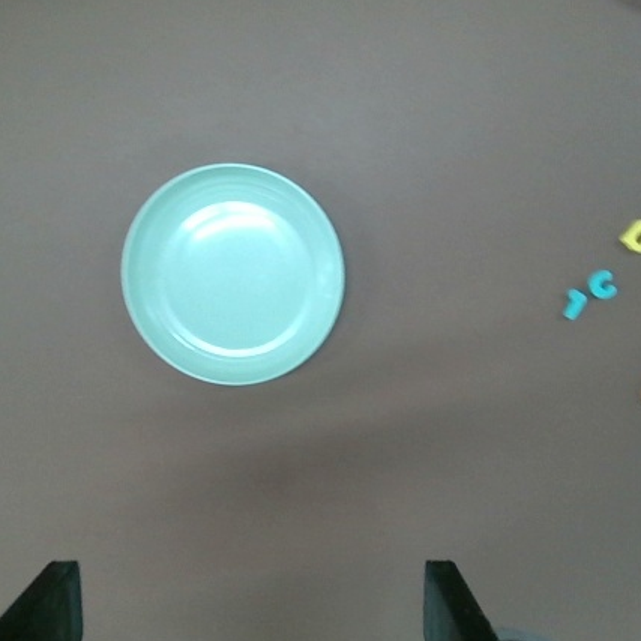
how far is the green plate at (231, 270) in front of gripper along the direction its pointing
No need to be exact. 39cm from the fingertips.
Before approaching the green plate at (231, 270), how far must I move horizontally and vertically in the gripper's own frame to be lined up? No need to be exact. Shift 5cm left and 11cm up.
